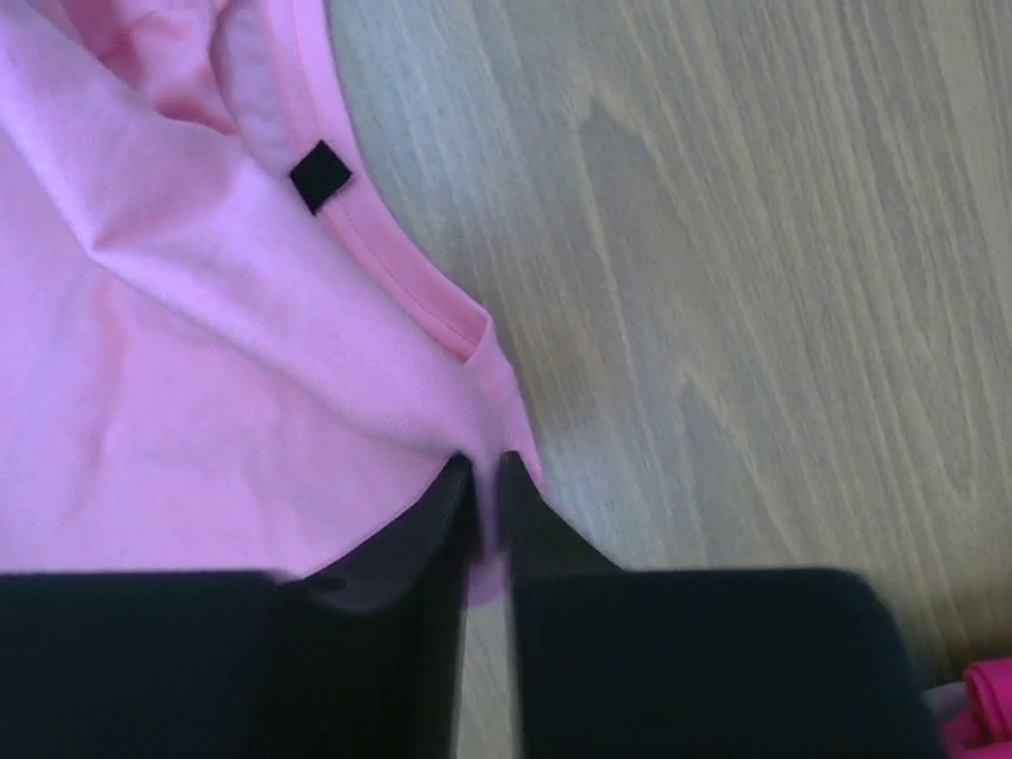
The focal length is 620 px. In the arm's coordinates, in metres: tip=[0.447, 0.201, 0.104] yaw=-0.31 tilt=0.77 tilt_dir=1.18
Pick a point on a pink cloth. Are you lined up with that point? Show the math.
Pink cloth: at (244, 375)
Spot straight below the gripper: (484, 458)
Gap right in the picture ≈ -0.076 m
Gap up in the picture ≈ 0.018 m
Picture right, in the arm's axes = (cos(yaw), sin(yaw)) = (cos(-0.31), sin(-0.31)) = (0.952, -0.305)
Picture up, in the arm's axes = (-sin(yaw), cos(yaw)) = (0.305, 0.952)
Move = gap right × picture right + gap up × picture up = -0.076 × (0.952, -0.305) + 0.018 × (0.305, 0.952) = (-0.067, 0.040) m
Target = tip + move = (0.447, 0.201) + (-0.067, 0.040) = (0.380, 0.241) m
Distance to move = √((-0.067)² + 0.040²) = 0.078 m
Lined up (within 0.02 m)? 0.078 ≥ 0.02, so no
